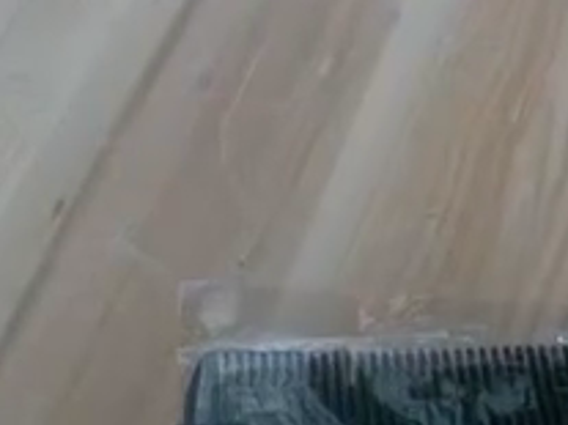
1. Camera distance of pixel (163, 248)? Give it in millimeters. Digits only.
124
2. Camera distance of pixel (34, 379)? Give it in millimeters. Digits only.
111
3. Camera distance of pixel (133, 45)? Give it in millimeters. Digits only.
141
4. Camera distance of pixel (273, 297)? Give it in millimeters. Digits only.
121
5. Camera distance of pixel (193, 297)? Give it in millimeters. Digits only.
120
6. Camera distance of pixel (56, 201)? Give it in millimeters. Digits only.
125
